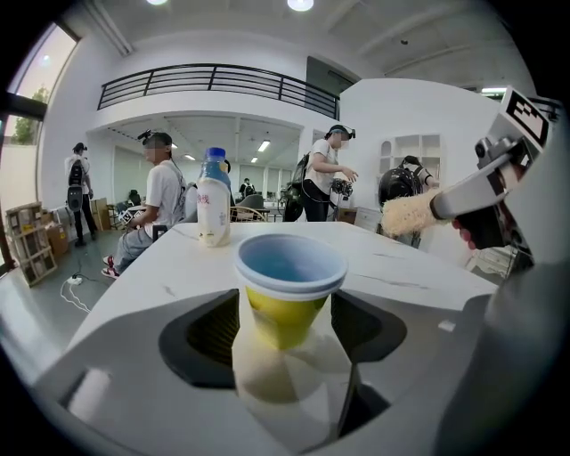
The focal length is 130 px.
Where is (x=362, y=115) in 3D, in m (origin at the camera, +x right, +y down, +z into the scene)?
(1.705, -2.390, 2.155)

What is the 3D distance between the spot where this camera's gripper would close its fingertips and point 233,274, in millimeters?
115

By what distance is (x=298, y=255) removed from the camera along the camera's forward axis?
0.332 ft

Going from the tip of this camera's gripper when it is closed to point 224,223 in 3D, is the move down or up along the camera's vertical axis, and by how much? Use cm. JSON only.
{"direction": "up", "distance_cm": 5.8}

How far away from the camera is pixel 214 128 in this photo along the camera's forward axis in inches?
121.12

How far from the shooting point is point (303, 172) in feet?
4.54

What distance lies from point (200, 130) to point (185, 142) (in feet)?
4.17

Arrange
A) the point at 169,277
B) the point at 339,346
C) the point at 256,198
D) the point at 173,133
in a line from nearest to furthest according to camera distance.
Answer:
the point at 339,346 → the point at 169,277 → the point at 256,198 → the point at 173,133

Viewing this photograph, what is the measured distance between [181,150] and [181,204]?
580.1 centimetres

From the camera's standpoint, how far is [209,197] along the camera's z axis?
0.23m

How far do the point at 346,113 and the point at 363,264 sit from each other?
3.99 m

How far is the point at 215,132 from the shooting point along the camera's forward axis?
10.843 ft

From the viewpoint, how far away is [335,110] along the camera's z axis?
9.528 ft

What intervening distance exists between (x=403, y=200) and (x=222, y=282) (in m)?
0.24

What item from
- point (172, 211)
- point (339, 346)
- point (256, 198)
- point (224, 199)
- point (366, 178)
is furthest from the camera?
point (366, 178)

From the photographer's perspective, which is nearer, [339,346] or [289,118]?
[339,346]

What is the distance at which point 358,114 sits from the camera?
7.410 ft

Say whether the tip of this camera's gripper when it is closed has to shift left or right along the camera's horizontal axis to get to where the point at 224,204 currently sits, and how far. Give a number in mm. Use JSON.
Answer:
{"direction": "left", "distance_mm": 126}

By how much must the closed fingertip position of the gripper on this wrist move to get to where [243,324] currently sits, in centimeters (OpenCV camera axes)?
(-4.7, 4.3, 0.1)

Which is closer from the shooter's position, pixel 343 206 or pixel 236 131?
pixel 343 206

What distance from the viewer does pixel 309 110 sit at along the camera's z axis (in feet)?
8.28

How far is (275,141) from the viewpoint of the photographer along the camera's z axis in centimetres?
408.4

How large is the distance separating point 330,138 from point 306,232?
1.27m

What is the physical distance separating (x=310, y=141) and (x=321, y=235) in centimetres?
312.0

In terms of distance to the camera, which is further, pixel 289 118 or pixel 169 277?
pixel 289 118

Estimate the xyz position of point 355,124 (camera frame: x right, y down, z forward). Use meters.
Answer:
(1.622, -2.297, 2.384)

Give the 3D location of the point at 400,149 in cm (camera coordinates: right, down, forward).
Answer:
(177.9, -117.7, 149.9)
